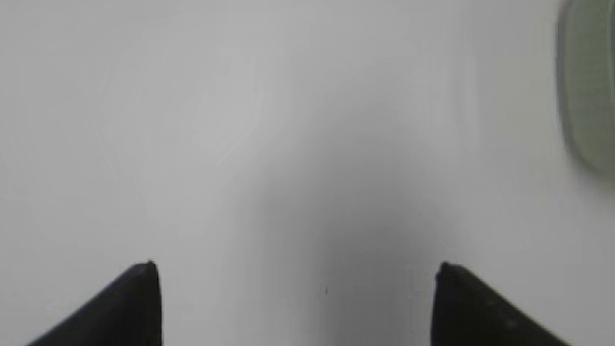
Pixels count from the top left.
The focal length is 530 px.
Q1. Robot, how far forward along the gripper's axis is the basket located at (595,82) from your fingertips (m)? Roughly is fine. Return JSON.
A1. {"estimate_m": 0.22}

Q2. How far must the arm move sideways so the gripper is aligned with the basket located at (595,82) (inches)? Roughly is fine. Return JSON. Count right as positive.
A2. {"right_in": 7}

